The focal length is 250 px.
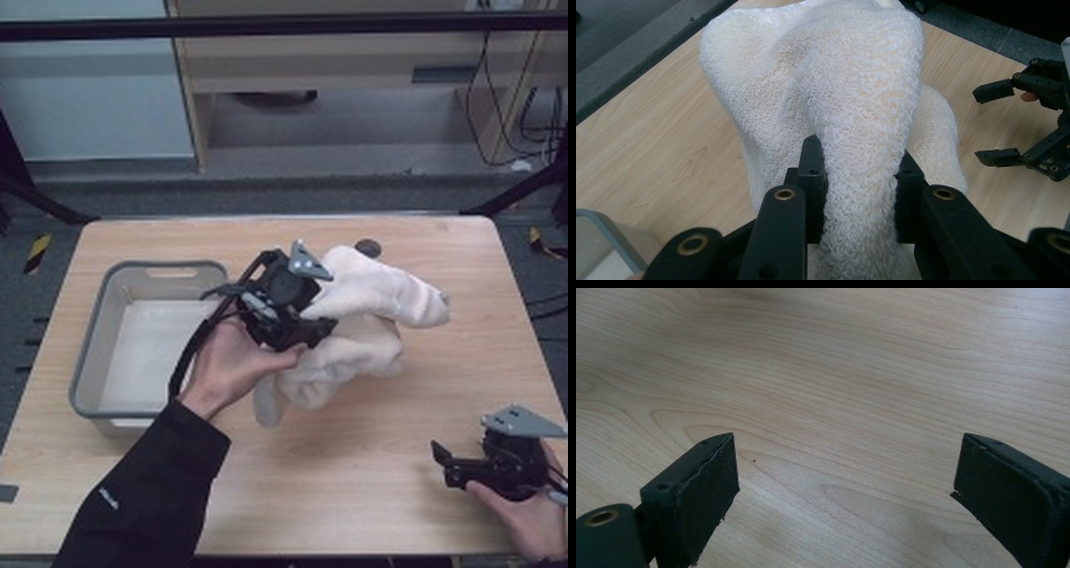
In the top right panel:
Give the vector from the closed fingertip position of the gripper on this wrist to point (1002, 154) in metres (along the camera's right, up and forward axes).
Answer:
(0.174, -0.009, 0.144)

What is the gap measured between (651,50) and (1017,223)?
174.2 cm

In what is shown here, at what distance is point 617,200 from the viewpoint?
322 mm

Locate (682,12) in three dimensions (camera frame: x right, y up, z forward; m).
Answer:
(-0.877, 0.801, 1.574)

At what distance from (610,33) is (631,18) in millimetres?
146

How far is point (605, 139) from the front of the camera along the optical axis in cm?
36.3

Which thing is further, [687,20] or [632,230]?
[687,20]

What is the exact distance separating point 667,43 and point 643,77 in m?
1.338

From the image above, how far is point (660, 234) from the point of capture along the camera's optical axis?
30.1cm

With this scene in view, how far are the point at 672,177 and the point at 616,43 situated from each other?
4.977ft

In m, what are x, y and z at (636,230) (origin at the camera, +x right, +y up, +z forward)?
(-0.200, -0.098, 0.270)

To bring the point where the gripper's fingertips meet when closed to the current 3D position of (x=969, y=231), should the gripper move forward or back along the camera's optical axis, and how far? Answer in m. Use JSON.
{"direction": "back", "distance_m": 0.056}

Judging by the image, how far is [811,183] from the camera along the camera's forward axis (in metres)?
0.077

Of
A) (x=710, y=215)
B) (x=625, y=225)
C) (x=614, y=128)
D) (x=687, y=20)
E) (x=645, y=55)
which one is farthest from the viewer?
(x=687, y=20)

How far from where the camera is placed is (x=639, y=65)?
136.5 cm

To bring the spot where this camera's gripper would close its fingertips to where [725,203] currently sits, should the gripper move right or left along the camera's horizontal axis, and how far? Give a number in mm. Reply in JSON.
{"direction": "left", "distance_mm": 130}

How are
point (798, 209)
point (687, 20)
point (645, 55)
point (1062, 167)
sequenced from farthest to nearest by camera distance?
point (687, 20)
point (645, 55)
point (1062, 167)
point (798, 209)

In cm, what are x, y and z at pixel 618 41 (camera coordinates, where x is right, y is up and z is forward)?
(-112.7, 54.3, 138.7)

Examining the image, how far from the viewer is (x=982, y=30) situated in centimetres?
131.2

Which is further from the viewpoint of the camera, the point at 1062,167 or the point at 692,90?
the point at 692,90

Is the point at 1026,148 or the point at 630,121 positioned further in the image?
the point at 630,121

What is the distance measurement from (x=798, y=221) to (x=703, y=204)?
297mm

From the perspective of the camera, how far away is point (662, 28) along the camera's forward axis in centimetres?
149.2

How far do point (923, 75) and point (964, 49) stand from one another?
0.084 metres

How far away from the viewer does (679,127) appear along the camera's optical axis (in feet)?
1.198

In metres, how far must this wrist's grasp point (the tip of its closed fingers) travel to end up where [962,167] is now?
0.267

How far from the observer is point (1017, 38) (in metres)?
1.210
